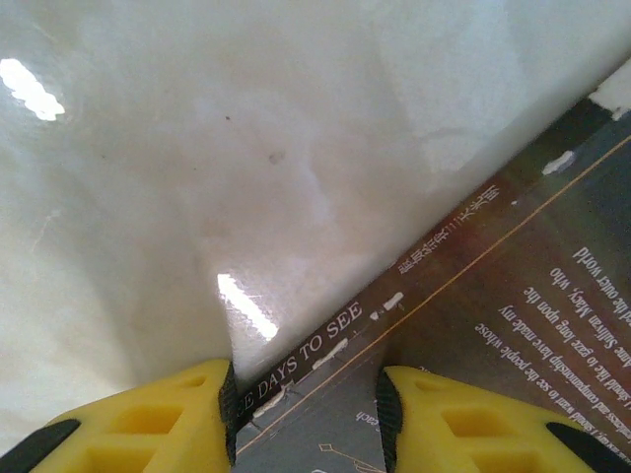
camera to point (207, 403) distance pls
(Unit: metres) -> 0.070
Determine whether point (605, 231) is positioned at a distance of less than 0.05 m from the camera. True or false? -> False
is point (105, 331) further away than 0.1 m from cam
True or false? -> False
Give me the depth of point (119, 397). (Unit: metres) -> 0.071
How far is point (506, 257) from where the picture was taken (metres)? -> 0.071
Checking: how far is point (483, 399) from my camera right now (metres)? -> 0.072
